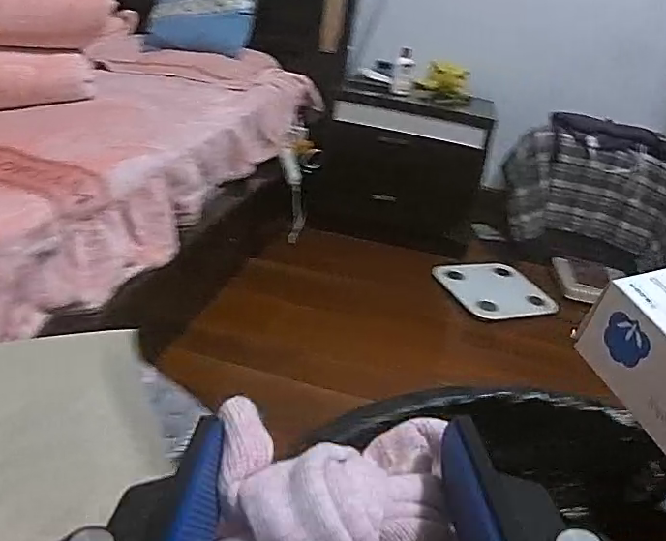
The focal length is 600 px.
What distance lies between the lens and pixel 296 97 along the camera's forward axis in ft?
6.041

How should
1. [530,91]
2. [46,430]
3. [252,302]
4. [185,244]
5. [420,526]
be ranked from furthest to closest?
[530,91] → [252,302] → [185,244] → [46,430] → [420,526]

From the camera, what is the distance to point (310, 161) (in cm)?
182.1

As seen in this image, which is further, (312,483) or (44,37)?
(44,37)

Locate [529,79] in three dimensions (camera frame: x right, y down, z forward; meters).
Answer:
(0.682, -0.669, 1.926)

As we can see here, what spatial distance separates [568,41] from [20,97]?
170.8 centimetres

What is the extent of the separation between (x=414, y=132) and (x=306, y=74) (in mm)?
530

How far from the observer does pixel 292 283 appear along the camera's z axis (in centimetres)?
160.4

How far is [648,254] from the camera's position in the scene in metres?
1.778

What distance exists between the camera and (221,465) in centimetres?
10.9

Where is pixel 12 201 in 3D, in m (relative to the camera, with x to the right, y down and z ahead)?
(-0.472, -0.104, 0.782)

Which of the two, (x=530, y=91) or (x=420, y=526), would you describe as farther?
(x=530, y=91)

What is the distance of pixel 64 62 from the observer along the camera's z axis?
1254 mm

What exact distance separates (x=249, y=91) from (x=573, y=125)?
1021 millimetres

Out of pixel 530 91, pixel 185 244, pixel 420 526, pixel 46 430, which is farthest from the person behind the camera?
pixel 530 91

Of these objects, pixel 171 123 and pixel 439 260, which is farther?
pixel 439 260

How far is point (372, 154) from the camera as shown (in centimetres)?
179.2

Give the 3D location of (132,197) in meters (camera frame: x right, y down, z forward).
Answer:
(-0.356, -0.130, 1.010)

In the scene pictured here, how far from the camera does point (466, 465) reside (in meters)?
0.097

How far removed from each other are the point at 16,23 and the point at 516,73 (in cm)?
157.9

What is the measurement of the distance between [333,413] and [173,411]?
669 mm

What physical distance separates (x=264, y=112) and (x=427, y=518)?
1588mm

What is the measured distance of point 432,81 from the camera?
1895mm
